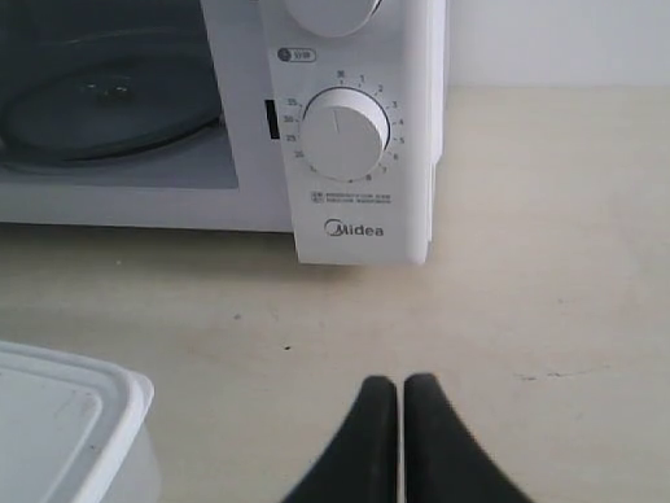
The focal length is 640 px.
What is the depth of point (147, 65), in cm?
55.5
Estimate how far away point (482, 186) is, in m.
0.49
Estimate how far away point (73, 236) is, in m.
0.45
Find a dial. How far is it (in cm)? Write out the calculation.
Location: (342, 135)
Opposite edges: (326, 177), (360, 93)
Apparent size = √((360 − 326)² + (177 − 93)²) = 91 px
Real size ≈ 4.8 cm
Depth = focal length × real size / apparent size = 640 × 4.8 / 91 = 33.8 cm
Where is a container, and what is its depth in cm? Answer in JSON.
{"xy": [55, 463], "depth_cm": 23.7}
